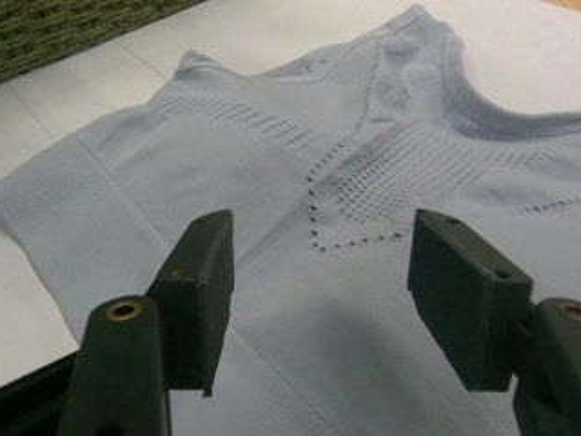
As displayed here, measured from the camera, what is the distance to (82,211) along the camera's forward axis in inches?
8.28

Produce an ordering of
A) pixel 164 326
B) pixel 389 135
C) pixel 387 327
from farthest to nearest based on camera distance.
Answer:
pixel 389 135
pixel 387 327
pixel 164 326

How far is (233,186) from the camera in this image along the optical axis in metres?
0.194

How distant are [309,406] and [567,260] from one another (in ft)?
0.454

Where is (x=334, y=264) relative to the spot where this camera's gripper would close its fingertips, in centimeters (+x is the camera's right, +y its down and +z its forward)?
(1.2, 1.4, 6.4)

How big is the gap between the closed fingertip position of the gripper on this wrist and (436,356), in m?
0.071

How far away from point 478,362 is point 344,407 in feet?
0.271

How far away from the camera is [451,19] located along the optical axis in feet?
1.103

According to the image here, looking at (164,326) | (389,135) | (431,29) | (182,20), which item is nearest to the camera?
(164,326)

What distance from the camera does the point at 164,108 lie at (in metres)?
0.222

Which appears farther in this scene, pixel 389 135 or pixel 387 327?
pixel 389 135

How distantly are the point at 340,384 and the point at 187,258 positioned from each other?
98mm

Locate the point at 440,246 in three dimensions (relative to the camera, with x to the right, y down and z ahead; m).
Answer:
(0.034, 0.006, 0.090)

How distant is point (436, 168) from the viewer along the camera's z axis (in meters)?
0.214

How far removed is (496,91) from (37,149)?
0.310m

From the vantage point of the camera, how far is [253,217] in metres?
0.188

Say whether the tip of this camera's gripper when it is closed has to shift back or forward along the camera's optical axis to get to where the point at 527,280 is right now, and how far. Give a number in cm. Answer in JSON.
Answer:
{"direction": "back", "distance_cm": 4.1}

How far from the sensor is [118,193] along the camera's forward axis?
20.6 cm

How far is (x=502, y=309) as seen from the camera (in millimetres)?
72

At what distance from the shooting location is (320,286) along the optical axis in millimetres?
171

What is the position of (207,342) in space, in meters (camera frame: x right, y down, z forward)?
(-0.016, 0.023, 0.074)

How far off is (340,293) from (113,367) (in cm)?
12.3

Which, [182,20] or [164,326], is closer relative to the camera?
[164,326]

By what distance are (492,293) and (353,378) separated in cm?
9.2

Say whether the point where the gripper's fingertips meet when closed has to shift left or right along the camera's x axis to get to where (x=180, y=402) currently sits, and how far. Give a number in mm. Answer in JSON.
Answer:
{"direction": "left", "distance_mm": 49}

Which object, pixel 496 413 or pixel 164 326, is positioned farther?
pixel 496 413

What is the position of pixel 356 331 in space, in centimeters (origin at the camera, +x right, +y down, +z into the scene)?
(2.6, 4.5, 15.8)
